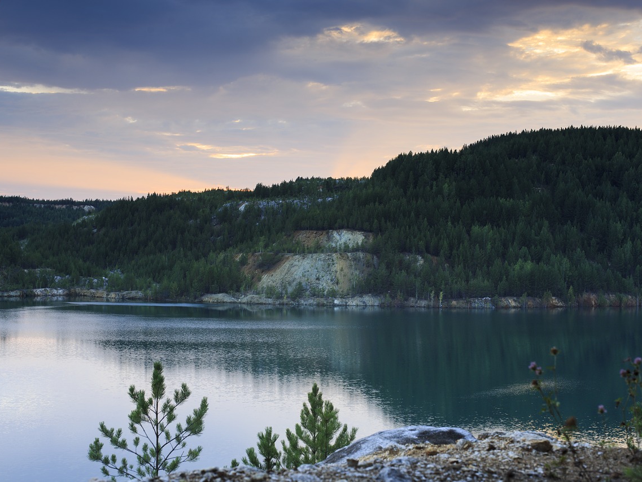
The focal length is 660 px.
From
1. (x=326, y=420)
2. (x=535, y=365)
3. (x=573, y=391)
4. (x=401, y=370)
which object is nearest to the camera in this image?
(x=535, y=365)

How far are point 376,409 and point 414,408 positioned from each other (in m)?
3.39

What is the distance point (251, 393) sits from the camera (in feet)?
210

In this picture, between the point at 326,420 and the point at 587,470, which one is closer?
the point at 587,470

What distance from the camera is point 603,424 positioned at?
48.5 metres

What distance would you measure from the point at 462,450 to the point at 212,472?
24.6ft

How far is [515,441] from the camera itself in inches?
803

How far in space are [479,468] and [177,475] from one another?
7.56 m

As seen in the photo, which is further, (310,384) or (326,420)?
(310,384)

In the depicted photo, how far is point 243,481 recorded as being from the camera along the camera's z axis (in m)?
15.4

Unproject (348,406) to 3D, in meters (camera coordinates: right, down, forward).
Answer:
(2.42, 14.50, 58.04)

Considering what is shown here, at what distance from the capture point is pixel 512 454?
1829 centimetres

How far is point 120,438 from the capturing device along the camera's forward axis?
149 ft

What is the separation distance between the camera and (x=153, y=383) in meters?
30.3

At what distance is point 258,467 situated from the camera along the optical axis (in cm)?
2939

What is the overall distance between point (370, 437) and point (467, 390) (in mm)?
45565

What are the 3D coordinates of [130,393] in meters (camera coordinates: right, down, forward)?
(-8.80, 7.00, 30.50)

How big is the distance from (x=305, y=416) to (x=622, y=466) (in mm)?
21595

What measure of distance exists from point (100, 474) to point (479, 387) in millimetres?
40252

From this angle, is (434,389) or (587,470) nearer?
(587,470)

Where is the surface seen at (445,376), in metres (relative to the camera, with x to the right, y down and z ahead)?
(14.07, 15.27, 74.65)

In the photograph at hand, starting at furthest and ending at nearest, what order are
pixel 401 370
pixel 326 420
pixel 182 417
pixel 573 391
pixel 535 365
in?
pixel 401 370 > pixel 573 391 > pixel 182 417 > pixel 326 420 > pixel 535 365

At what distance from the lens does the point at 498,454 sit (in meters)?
18.4
